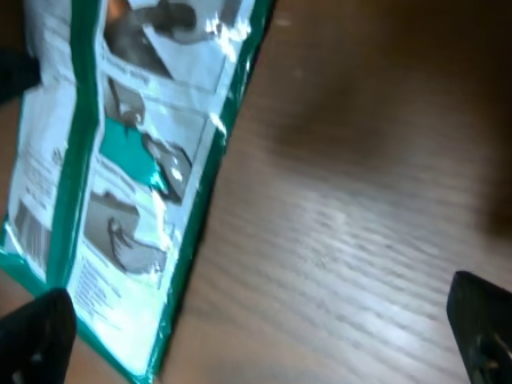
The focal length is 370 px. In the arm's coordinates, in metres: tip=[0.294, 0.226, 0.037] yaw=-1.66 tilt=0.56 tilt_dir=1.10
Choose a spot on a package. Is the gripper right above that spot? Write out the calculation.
Package: pixel (144, 39)
Going straight down, the gripper lands at: (320, 245)
Offset right in the image ~ -0.079 m
Offset up in the image ~ 0.076 m
Image right, in the arm's axes = (cos(yaw), sin(yaw)) = (cos(-1.66), sin(-1.66)) = (-0.089, -0.996)
Image up, in the arm's axes = (-sin(yaw), cos(yaw)) = (0.996, -0.089)
Move = offset right * image right + offset up * image up = -0.079 * (-0.089, -0.996) + 0.076 * (0.996, -0.089) = (0.083, 0.072) m
Target = tip + move = (0.294, 0.226) + (0.083, 0.072) = (0.377, 0.298) m
Distance to move = sqrt(0.083**2 + 0.072**2) = 0.110 m
Lined up (within 0.02 m)? 0.110 >= 0.02, so no
